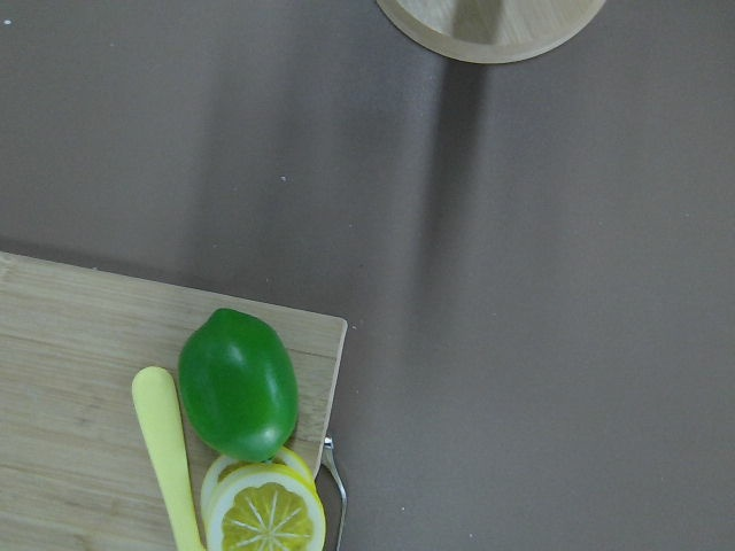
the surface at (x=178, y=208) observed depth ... 29.9 centimetres
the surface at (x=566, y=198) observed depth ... 29.8 centimetres
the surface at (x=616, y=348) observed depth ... 29.4 centimetres
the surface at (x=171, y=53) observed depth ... 30.3 centimetres
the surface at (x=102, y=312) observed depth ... 28.2 centimetres
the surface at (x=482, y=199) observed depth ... 29.8 centimetres
